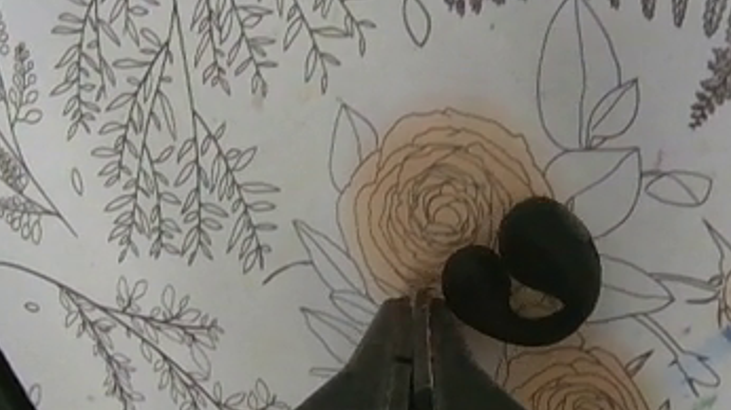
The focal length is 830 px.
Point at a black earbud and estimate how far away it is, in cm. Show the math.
Position in the image: (546, 254)
Endpoints: (471, 326), (588, 235)
Size in pixels = sqrt((588 - 471)^2 + (326 - 235)^2) = 148 px
Actual size ≈ 2.6 cm
Depth = focal length * actual size / size in pixels = 830 * 2.6 / 148 = 14.6 cm
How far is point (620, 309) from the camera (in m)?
0.140
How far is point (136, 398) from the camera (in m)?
0.182
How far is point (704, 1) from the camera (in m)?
0.127
